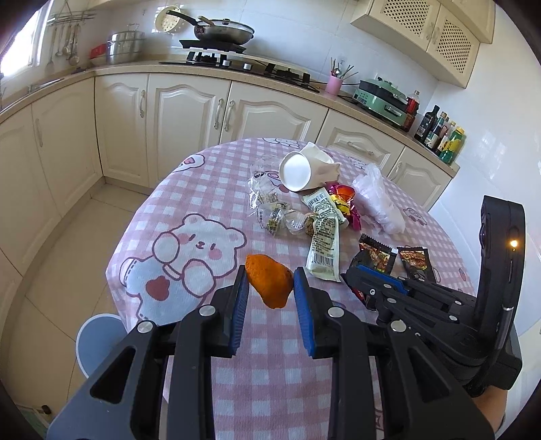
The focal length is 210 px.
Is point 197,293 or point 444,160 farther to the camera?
point 444,160

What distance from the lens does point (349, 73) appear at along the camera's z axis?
101.5 centimetres

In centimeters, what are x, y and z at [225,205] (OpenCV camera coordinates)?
(-5.0, -1.7, 23.1)

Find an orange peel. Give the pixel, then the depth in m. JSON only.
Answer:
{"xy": [269, 280], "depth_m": 0.114}

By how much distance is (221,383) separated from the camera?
0.344ft

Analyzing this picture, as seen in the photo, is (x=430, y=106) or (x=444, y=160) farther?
(x=430, y=106)

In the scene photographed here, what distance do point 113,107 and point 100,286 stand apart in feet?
2.92

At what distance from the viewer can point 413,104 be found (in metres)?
0.90

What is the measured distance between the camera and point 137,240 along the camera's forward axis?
165 millimetres

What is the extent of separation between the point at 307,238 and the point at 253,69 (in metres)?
0.95

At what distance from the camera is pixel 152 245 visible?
0.541 feet

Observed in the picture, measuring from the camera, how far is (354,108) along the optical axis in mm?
758

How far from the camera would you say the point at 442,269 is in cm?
26.0

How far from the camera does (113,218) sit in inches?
37.07

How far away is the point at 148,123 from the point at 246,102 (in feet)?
1.65

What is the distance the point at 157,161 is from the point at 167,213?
0.96 meters

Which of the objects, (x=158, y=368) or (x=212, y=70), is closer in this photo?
(x=158, y=368)

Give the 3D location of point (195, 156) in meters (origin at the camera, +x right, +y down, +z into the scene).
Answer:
(-0.110, -0.095, 0.286)
